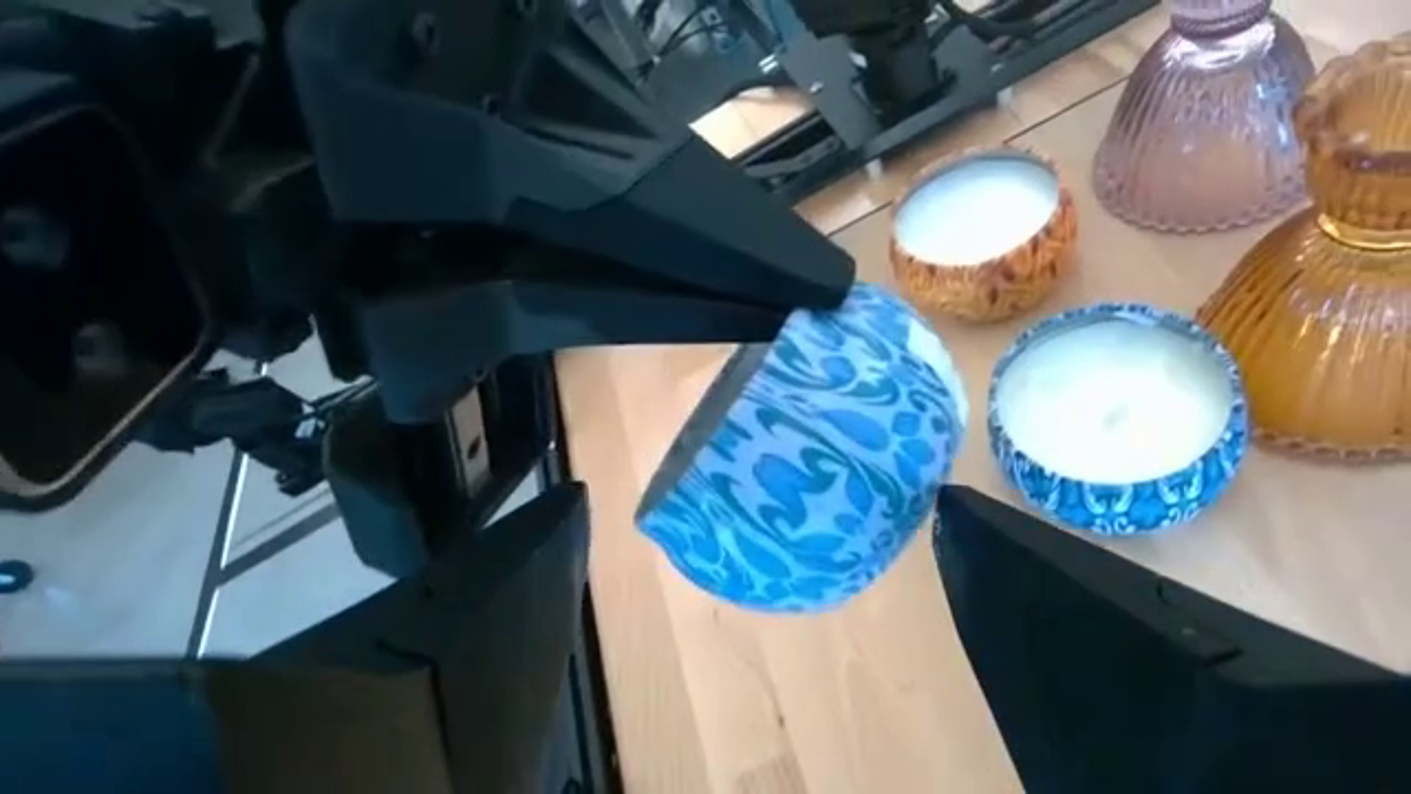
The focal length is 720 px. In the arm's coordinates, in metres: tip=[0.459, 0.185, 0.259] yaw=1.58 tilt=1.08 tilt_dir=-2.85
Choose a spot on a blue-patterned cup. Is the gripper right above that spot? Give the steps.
Blue-patterned cup: pixel (805, 466)
Spot straight below the gripper: (770, 515)
Error right in the image ≈ 0.010 m
Error up in the image ≈ 0.001 m
Image right, in the arm's axes = (cos(yaw), sin(yaw)) = (cos(1.58), sin(1.58)) = (-0.009, 1.000)
Image up, in the arm's axes = (-sin(yaw), cos(yaw)) = (-1.000, -0.009)
Move = error right × image right + error up × image up = 0.010 × (-0.009, 1.000) + 0.001 × (-1.000, -0.009) = (-0.001, 0.010) m
New position = tip + move = (0.459, 0.185) + (-0.001, 0.010) = (0.458, 0.195) m
Distance to move = √((-0.001)² + 0.010²) = 0.010 m
Lined up (within 0.02 m)? 0.010 < 0.02, so yes
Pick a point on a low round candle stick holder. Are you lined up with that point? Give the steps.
Low round candle stick holder: pixel (1118, 411)
Spot straight below the gripper: (770, 515)
Error right in the image ≈ 0.063 m
Error up in the image ≈ 0.060 m
Image right, in the arm's axes = (cos(yaw), sin(yaw)) = (cos(1.58), sin(1.58)) = (-0.009, 1.000)
Image up, in the arm's axes = (-sin(yaw), cos(yaw)) = (-1.000, -0.009)
Move = error right × image right + error up × image up = 0.063 × (-0.009, 1.000) + 0.060 × (-1.000, -0.009) = (-0.061, 0.062) m
New position = tip + move = (0.459, 0.185) + (-0.061, 0.062) = (0.398, 0.247) m
Distance to move = √((-0.061)² + 0.062²) = 0.087 m
Lined up (within 0.02 m)? 0.087 ≥ 0.02, so no
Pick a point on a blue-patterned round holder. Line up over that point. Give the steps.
Blue-patterned round holder: pixel (1134, 508)
Spot straight below the gripper: (770, 515)
Error right in the image ≈ 0.057 m
Error up in the image ≈ 0.032 m
Image right, in the arm's axes = (cos(yaw), sin(yaw)) = (cos(1.58), sin(1.58)) = (-0.009, 1.000)
Image up, in the arm's axes = (-sin(yaw), cos(yaw)) = (-1.000, -0.009)
Move = error right × image right + error up × image up = 0.057 × (-0.009, 1.000) + 0.032 × (-1.000, -0.009) = (-0.033, 0.057) m
New position = tip + move = (0.459, 0.185) + (-0.033, 0.057) = (0.426, 0.242) m
Distance to move = √((-0.033)² + 0.057²) = 0.066 m
Lined up to begin with (within 0.02 m)? 0.066 ≥ 0.02, so no
